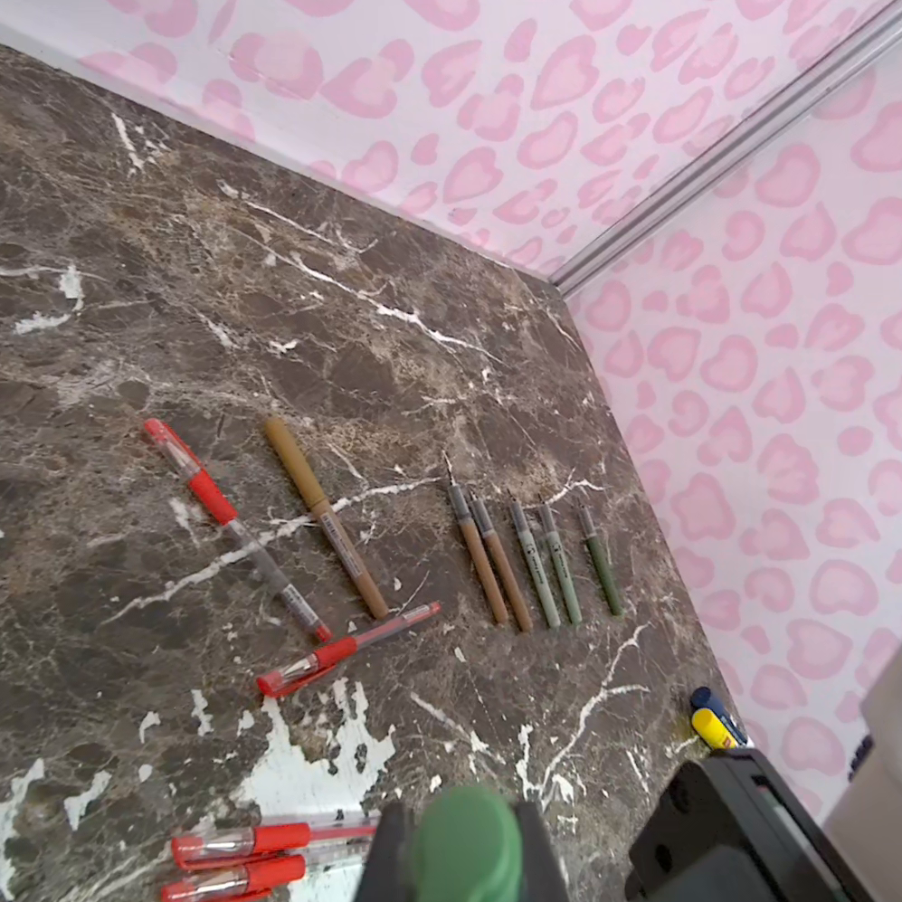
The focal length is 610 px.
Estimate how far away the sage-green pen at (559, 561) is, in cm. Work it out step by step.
Real size ≈ 11.3 cm
Endpoints: (542, 503), (578, 623)
Apparent size = √((578 - 542)² + (623 - 503)²) = 125 px
Distance = focal length × real size / apparent size = 610 × 11.3 / 125 = 55.1 cm
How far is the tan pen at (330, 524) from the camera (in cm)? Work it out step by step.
Real size ≈ 13.9 cm
Endpoints: (269, 417), (383, 618)
Apparent size = √((383 - 269)² + (618 - 417)²) = 231 px
Distance = focal length × real size / apparent size = 610 × 13.9 / 231 = 36.7 cm
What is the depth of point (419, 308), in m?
0.586
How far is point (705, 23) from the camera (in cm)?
60.3
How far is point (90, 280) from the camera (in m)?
0.339
